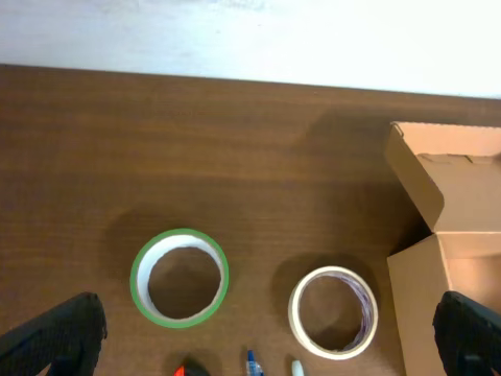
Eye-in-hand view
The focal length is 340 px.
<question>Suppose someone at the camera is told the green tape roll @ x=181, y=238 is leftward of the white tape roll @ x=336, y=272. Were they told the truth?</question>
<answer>yes</answer>
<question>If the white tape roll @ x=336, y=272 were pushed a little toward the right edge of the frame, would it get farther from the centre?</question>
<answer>yes</answer>
